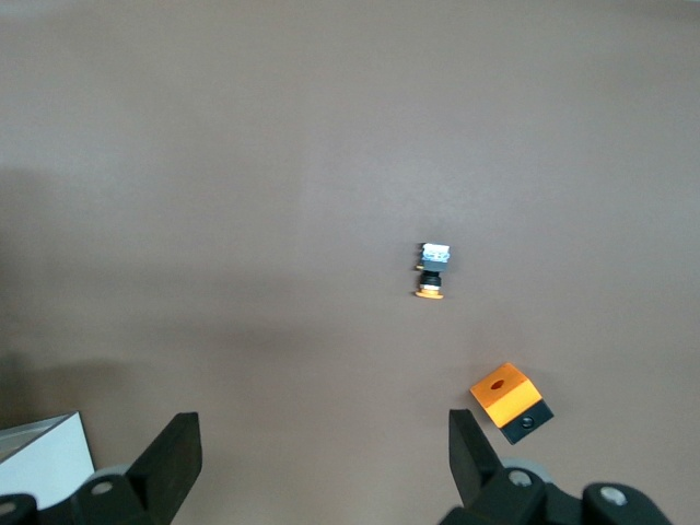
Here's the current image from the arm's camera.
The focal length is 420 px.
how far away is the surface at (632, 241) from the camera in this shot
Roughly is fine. Looks like 62 cm.
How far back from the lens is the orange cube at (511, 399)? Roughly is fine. About 56 cm from the camera.
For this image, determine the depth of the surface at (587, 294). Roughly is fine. Its depth is about 62 cm.
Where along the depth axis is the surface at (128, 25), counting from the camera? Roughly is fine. Somewhere near 58 cm.
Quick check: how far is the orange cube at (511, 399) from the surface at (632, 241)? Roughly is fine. Just about 30 cm.
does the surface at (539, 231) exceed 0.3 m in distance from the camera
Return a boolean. True
